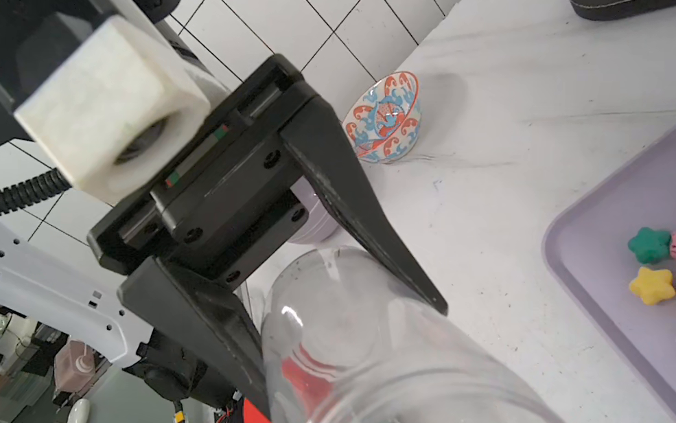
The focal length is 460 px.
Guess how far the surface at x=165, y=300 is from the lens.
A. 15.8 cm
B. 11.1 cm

A

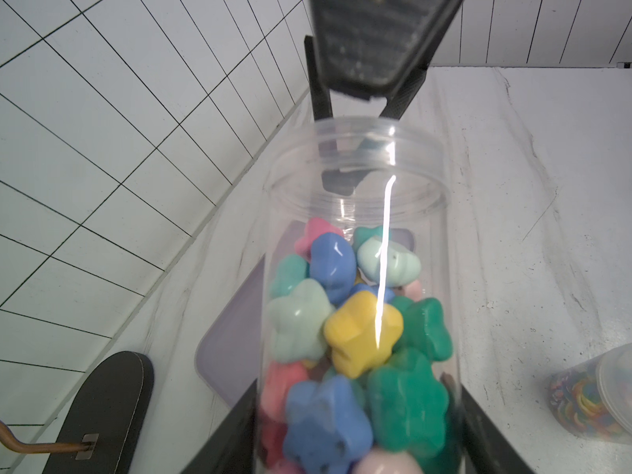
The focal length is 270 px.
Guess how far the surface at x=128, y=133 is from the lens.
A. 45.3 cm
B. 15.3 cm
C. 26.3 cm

A

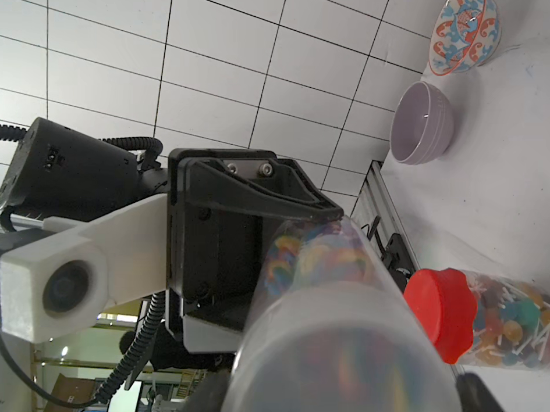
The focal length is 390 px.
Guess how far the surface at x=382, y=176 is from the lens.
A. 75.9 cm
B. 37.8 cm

A

